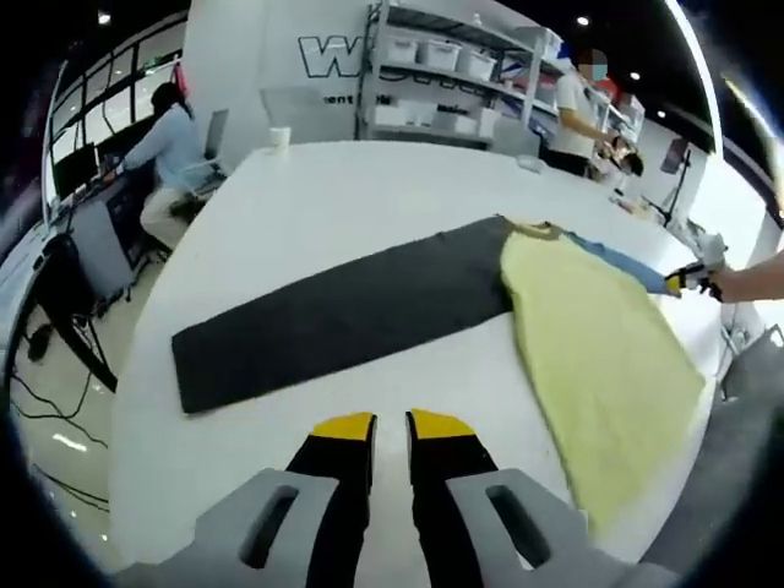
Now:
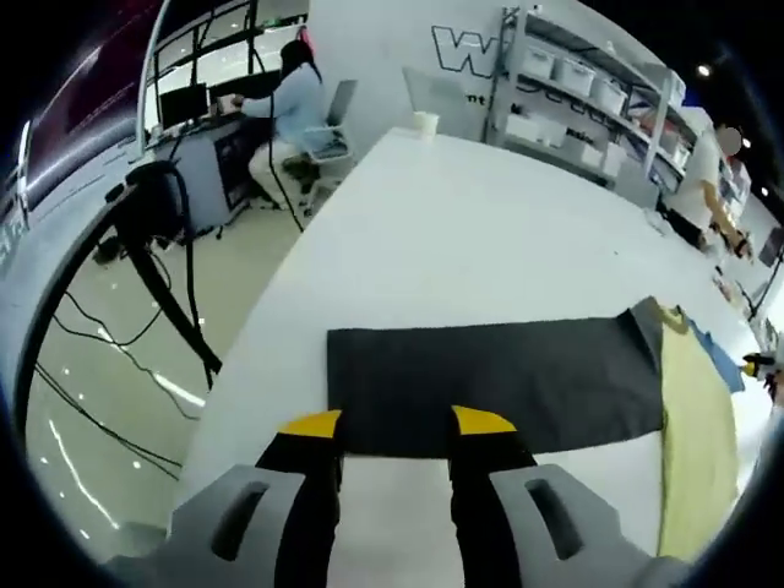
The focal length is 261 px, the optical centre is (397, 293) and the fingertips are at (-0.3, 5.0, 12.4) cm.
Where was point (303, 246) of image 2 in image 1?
[171, 273]
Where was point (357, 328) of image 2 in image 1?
[188, 328]
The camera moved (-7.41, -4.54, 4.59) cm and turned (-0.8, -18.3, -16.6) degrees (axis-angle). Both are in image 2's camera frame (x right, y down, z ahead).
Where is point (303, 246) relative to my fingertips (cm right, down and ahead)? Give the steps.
Same point in image 1: (171, 273)
Lens distortion: too large to triangulate
Depth: about 25.7 cm
Right of the camera: about -9.8 cm
Down from the camera: about -4.9 cm
From the fingertips = (right, down, depth) - fingertips = (-9.8, -4.9, 25.7) - (-0.3, 5.0, 12.4) = (-9.5, -9.9, 13.3) cm
Would closing now pinch that exact spot? no
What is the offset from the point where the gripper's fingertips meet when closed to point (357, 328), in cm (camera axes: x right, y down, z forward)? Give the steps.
Same point in image 1: (188, 328)
Lens distortion: too large to triangulate
Depth: about 18.9 cm
Right of the camera = (x - centre x) * depth / focal length = (357 - 397) * 18.9 / 261 = -2.9 cm
Down from the camera = (y - centre y) * depth / focal length = (328 - 293) * 18.9 / 261 = 2.5 cm
From the fingertips = (right, down, depth) - fingertips = (-2.9, 2.5, 18.9) - (-0.3, 5.0, 12.4) = (-2.6, -2.5, 6.5) cm
Would closing now pinch that exact spot? no
